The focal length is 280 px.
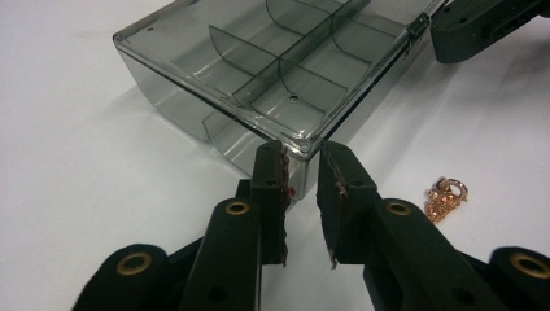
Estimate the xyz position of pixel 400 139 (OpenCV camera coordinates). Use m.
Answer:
(0.072, -0.010, 0.161)

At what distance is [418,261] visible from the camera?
0.05 meters

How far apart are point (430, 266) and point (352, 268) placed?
0.07m

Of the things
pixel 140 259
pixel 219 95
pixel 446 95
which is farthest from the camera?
pixel 446 95

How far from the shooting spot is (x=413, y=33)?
137 millimetres

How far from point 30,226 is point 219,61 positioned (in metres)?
0.15

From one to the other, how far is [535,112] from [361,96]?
132mm

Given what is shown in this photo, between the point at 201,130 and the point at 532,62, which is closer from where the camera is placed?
the point at 201,130

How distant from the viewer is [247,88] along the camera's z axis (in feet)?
0.51

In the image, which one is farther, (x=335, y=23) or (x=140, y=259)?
(x=335, y=23)

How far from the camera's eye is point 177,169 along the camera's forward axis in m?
0.16

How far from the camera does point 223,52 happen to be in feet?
0.65

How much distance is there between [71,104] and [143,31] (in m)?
0.08

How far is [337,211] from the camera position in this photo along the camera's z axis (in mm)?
77

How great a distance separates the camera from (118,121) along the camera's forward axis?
0.18 meters

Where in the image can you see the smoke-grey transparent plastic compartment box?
(273, 71)

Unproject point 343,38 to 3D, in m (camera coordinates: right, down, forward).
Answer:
(0.049, -0.086, 0.205)

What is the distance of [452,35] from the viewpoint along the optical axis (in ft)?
0.42
